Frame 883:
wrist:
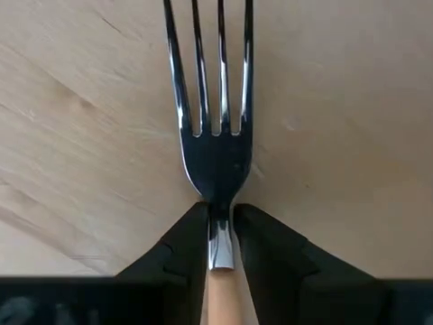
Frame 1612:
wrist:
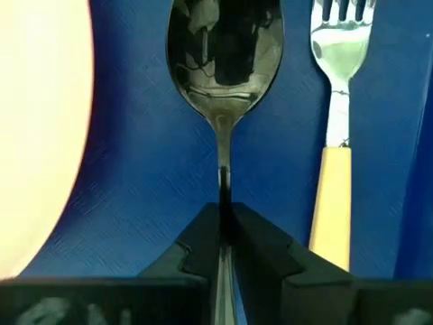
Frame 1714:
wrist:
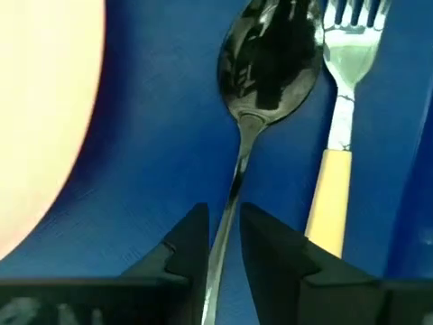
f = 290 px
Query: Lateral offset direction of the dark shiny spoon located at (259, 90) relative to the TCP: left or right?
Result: right
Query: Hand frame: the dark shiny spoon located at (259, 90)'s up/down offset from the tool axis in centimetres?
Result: 4.1 up
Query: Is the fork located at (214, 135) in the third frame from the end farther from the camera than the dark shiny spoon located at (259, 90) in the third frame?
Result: no
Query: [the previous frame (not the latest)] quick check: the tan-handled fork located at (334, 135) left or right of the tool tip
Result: right
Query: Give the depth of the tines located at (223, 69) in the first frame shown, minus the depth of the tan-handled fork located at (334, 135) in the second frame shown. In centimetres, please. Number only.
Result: -3.2
